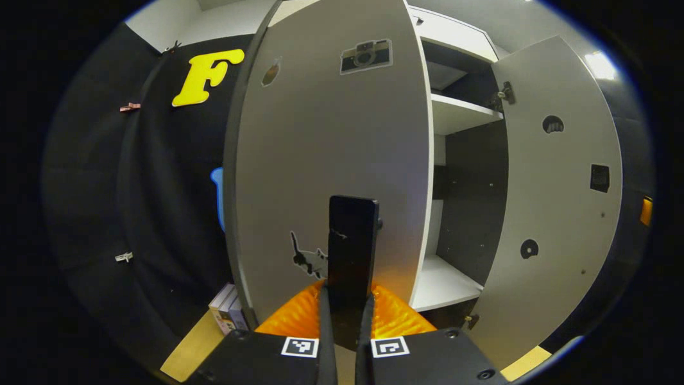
Euclidean the surface at <273, 155>–the surface at <435, 84>: 59.2 cm
camera-nearest of the surface at <273, 155> and the surface at <360, 92>: The surface at <360, 92>
nearer of the surface at <435, 84> and the surface at <323, 147>: The surface at <323, 147>
the surface at <471, 146> distance from lens: 47.5 cm
farther from lens, the surface at <278, 162> or the surface at <179, 146>: The surface at <179, 146>
distance from the surface at <278, 162> to the surface at <179, 146>: 68.5 cm
